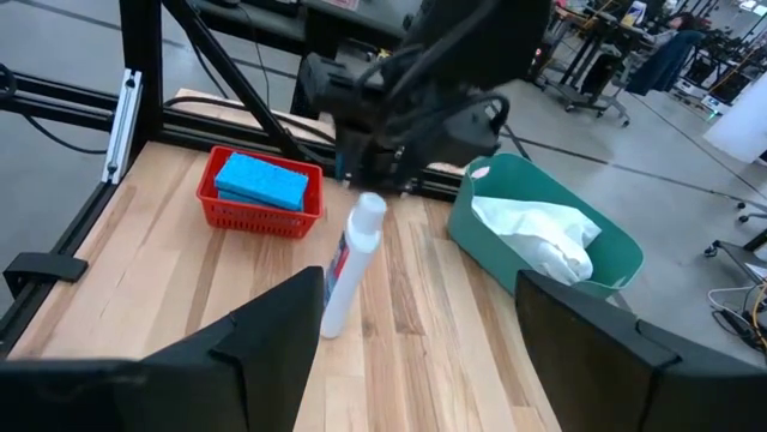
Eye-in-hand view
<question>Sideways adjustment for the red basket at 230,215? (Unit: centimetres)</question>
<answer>20.4 cm left</answer>
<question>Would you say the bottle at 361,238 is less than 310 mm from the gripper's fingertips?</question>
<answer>Yes</answer>
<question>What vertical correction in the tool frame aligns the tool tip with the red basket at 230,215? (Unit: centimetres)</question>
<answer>11.3 cm down</answer>
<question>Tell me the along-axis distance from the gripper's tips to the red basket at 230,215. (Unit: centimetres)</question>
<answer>36.4 cm</answer>
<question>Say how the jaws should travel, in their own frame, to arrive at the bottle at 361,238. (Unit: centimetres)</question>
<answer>3.1 cm left / 8.4 cm down / 22.7 cm forward</answer>
